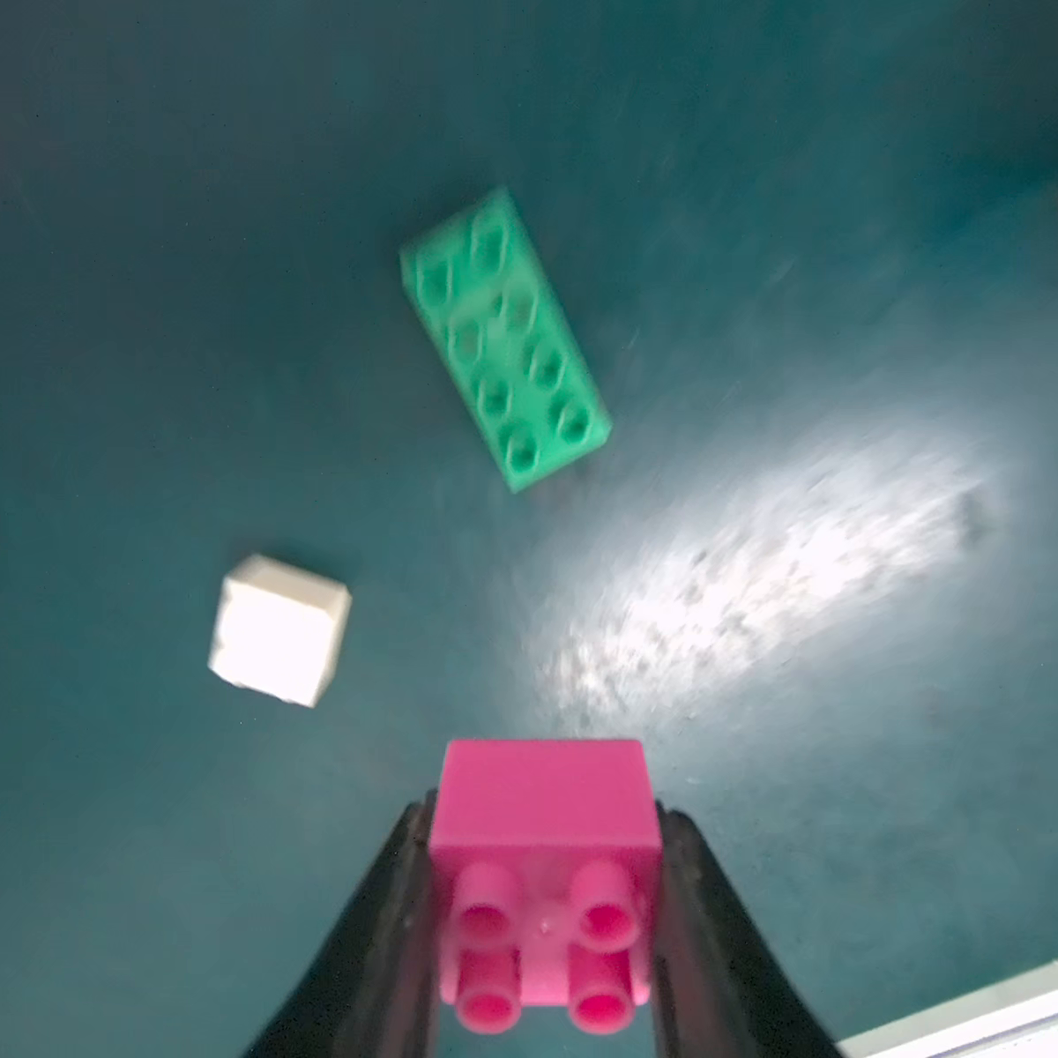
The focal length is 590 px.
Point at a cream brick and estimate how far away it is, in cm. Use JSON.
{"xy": [279, 631], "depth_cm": 18.6}
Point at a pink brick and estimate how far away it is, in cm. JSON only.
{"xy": [540, 826], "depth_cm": 8.0}
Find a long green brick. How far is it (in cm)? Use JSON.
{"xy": [503, 339], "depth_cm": 16.2}
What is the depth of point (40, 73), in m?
0.163
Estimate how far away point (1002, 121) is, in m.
0.156
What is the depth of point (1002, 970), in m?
0.234
